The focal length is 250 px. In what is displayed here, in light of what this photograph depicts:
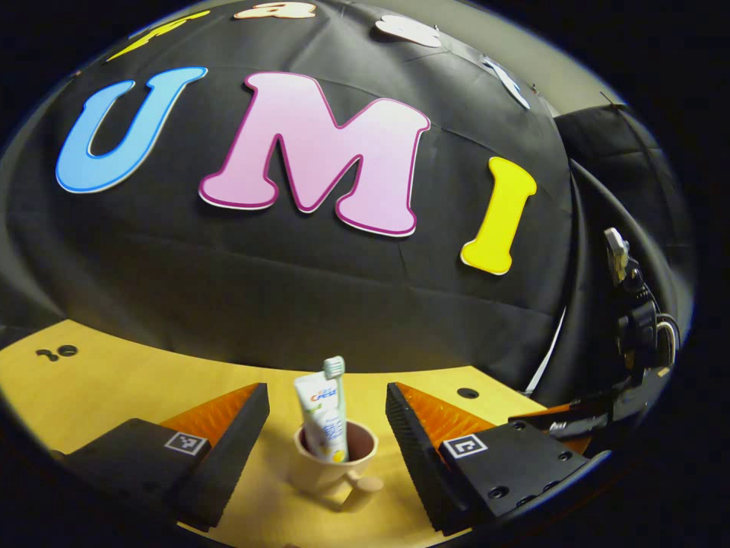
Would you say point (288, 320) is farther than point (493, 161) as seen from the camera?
No

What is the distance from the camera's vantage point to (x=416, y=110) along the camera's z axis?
1.207ft

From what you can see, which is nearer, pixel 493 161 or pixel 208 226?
pixel 208 226

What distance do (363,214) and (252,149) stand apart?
0.211m

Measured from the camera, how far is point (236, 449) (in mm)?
69

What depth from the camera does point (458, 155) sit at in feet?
1.361

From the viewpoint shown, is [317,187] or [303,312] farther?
[303,312]

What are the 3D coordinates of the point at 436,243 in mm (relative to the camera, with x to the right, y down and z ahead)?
(133, -62, 430)

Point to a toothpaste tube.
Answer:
(322,415)

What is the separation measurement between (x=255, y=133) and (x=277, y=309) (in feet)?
1.085

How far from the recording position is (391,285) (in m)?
0.423

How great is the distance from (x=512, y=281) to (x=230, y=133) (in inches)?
26.13

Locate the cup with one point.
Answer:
[331,469]

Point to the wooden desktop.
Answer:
[96, 388]

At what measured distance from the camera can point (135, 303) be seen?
0.289 m

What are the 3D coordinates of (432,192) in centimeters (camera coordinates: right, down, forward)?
(12.5, -16.7, 40.8)

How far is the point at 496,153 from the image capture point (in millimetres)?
445

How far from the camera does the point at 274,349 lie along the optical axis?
40.2 centimetres

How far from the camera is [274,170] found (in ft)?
1.047

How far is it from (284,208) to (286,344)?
268 millimetres
